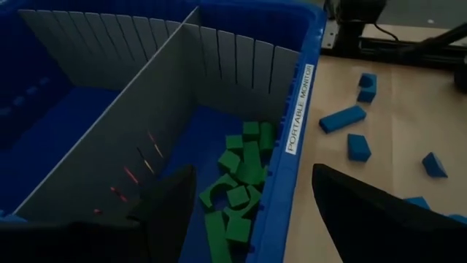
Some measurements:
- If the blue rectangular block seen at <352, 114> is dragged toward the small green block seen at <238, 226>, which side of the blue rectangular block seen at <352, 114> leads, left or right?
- Left
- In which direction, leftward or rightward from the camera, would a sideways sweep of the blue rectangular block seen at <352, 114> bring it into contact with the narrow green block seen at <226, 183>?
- Leftward
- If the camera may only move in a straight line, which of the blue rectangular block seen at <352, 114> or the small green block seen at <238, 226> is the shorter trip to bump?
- The small green block
